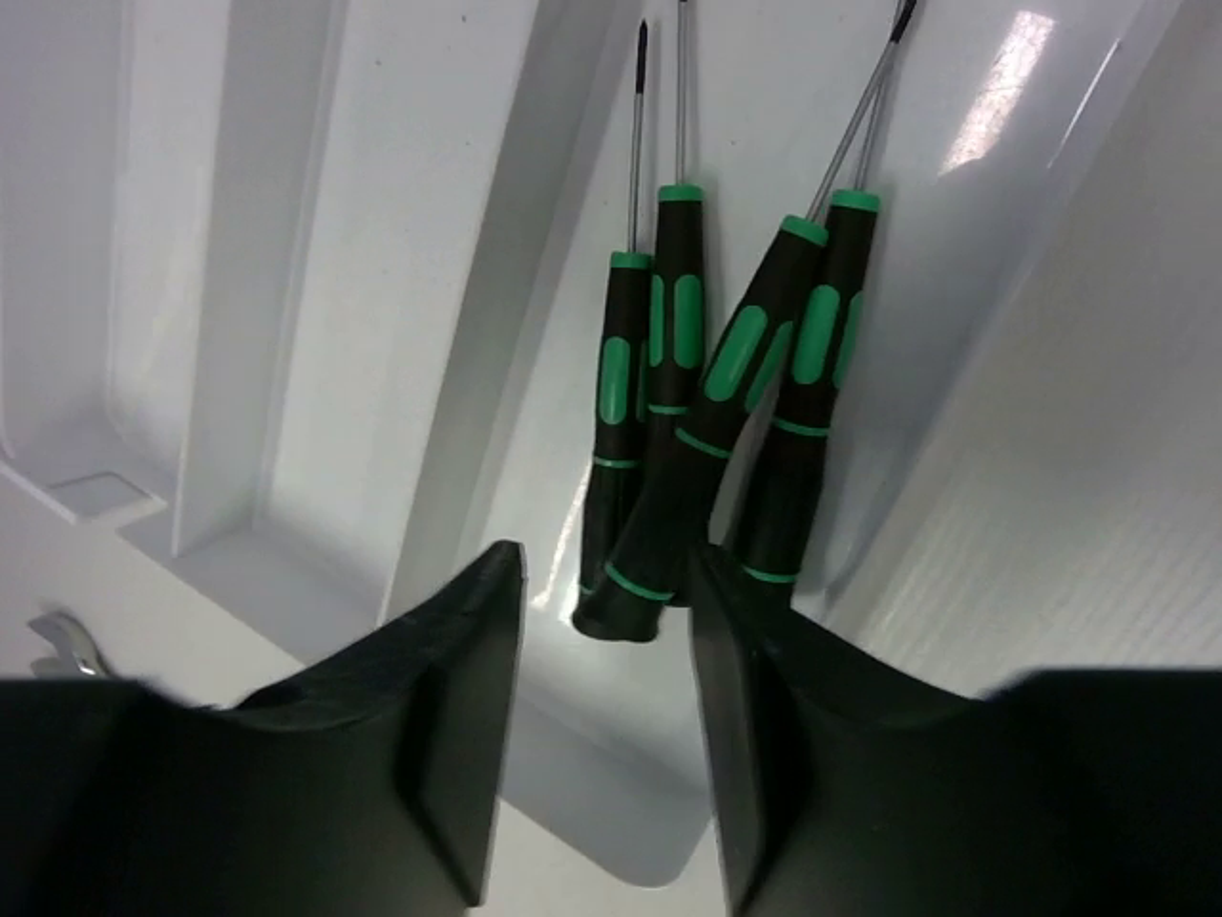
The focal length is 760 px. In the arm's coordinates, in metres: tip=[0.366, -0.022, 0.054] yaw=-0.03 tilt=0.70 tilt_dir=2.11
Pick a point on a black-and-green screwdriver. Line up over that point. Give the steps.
Black-and-green screwdriver: at (774, 526)
Where the gripper would land: (647, 523)
Error right in the image: about 0.026 m
Error up in the image: about -0.001 m
Image right, in the arm's axes = (cos(yaw), sin(yaw)) = (cos(-0.03), sin(-0.03)) = (1.000, -0.030)
Image up, in the arm's axes = (-sin(yaw), cos(yaw)) = (0.030, 1.000)
Move = error right * image right + error up * image up = 0.026 * (1.000, -0.030) + (-0.001) * (0.030, 1.000) = (0.026, -0.002) m
Target = tip + move = (0.366, -0.022) + (0.026, -0.002) = (0.392, -0.024) m
Length of the move = sqrt(0.026^2 + (-0.002)^2) = 0.026 m
Lined up to begin with (within 0.02 m)? 0.026 >= 0.02, so no
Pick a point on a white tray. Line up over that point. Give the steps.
White tray: at (312, 234)
Where the gripper would land: (647, 523)
Error right in the image: about -0.116 m
Error up in the image: about 0.064 m
Image right, in the arm's axes = (cos(yaw), sin(yaw)) = (cos(-0.03), sin(-0.03)) = (1.000, -0.030)
Image up, in the arm's axes = (-sin(yaw), cos(yaw)) = (0.030, 1.000)
Move = error right * image right + error up * image up = -0.116 * (1.000, -0.030) + 0.064 * (0.030, 1.000) = (-0.114, 0.067) m
Target = tip + move = (0.366, -0.022) + (-0.114, 0.067) = (0.252, 0.045) m
Length of the move = sqrt((-0.114)^2 + 0.067^2) = 0.132 m
Lined up to begin with (within 0.02 m)? 0.132 >= 0.02, so no
